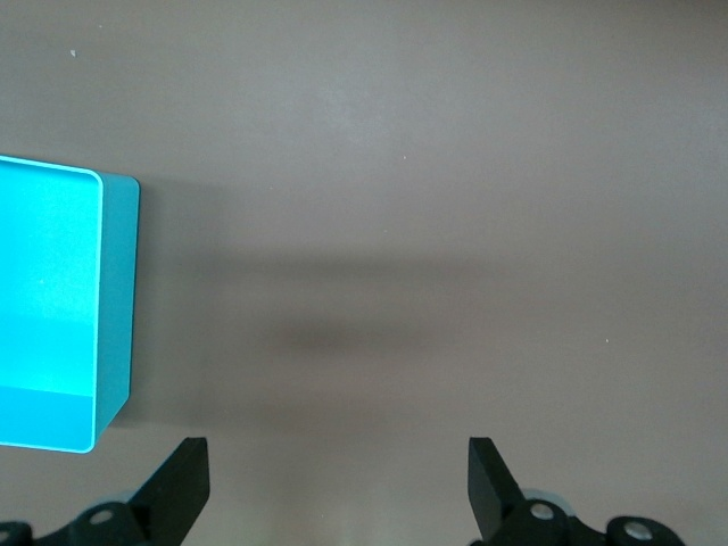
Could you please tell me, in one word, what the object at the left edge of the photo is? Bin
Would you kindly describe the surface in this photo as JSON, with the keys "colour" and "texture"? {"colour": "grey", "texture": "smooth"}
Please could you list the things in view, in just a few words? A blue open container and two black gripper fingers
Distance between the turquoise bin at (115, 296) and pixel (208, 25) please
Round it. 33cm
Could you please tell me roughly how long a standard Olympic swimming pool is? About 50 metres
